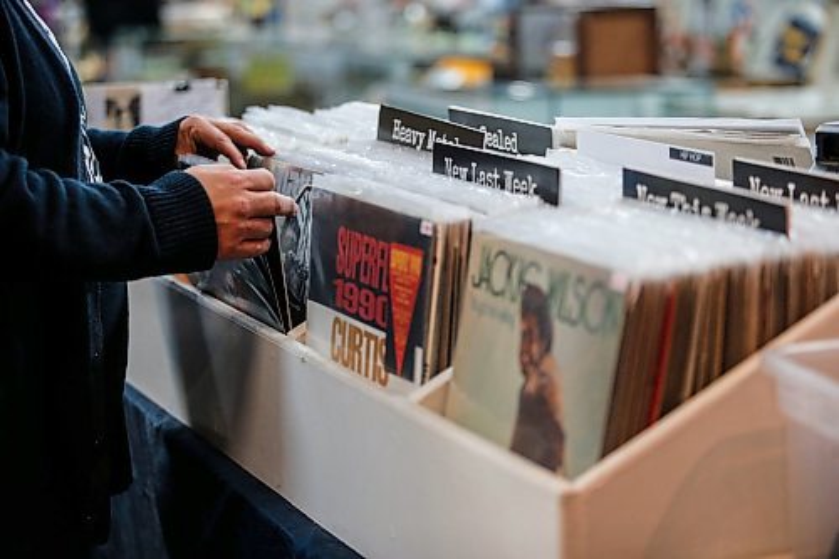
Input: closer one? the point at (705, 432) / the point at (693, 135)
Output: the point at (705, 432)
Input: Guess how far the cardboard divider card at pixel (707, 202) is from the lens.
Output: about 2.85 m
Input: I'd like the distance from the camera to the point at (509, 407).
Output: about 2.78 m
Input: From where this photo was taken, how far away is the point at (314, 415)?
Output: about 3.09 m
